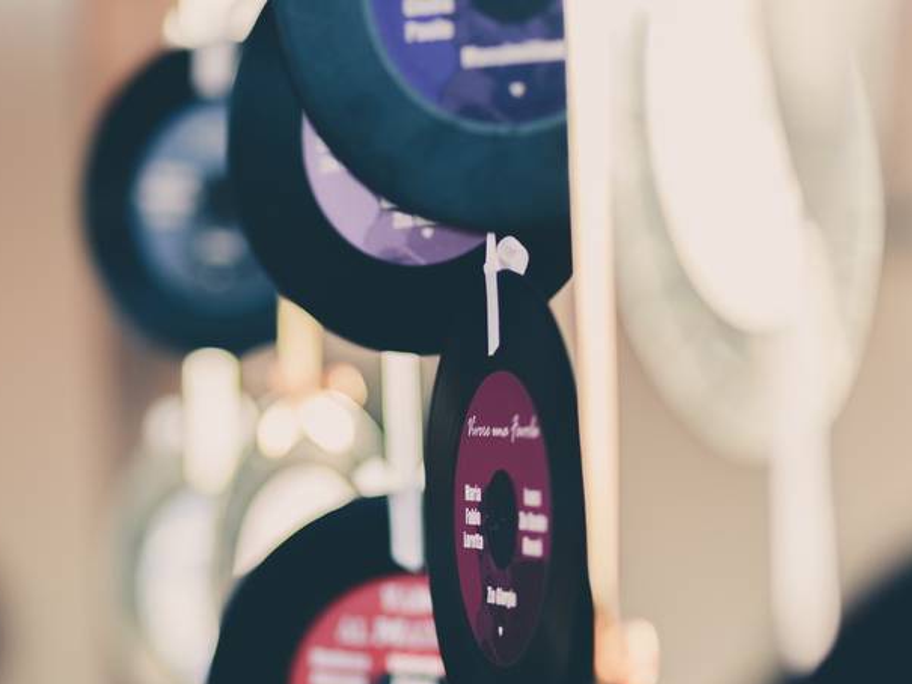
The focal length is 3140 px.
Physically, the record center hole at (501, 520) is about 3.5 centimetres in length.
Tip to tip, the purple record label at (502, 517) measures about 10.4 centimetres.
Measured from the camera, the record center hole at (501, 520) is 111.4 centimetres away.
